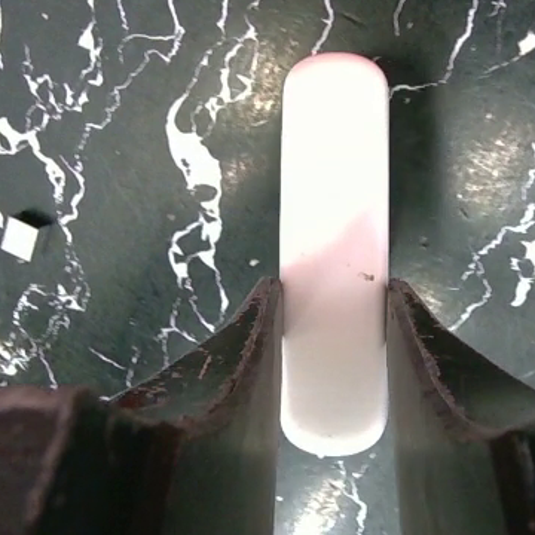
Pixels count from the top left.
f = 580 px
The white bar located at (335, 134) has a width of 2.8 centimetres.
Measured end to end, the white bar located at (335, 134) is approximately 10.5 centimetres.
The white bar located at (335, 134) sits 15.0 centimetres from the camera.
